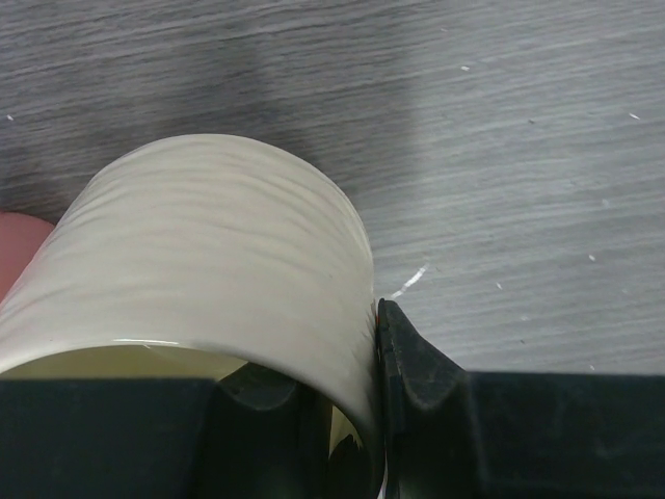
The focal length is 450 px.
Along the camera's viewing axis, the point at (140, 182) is 10.8 centimeters out.
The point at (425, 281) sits 20.7 centimeters from the camera.
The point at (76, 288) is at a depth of 8.2 centimeters.
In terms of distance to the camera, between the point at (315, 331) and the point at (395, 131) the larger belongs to the point at (395, 131).
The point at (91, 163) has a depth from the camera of 18.8 centimeters.
